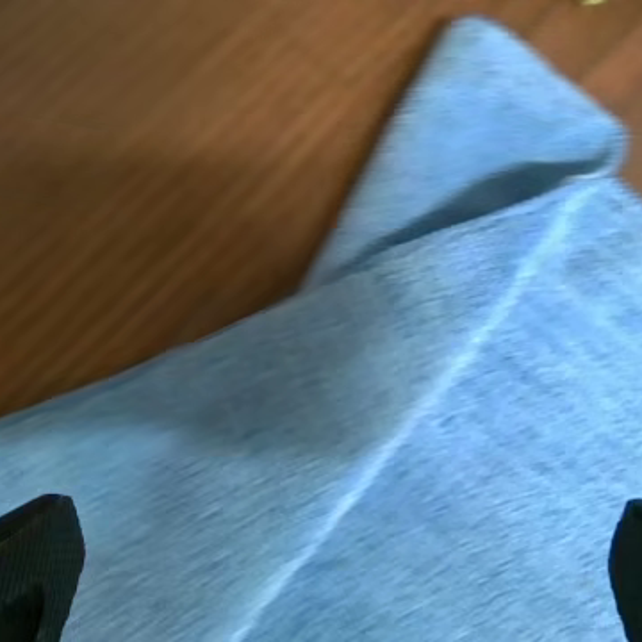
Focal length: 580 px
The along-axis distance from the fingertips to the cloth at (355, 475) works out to 7.6 centimeters.
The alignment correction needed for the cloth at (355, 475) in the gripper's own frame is 0.5 centimeters to the right and 5.5 centimeters down.
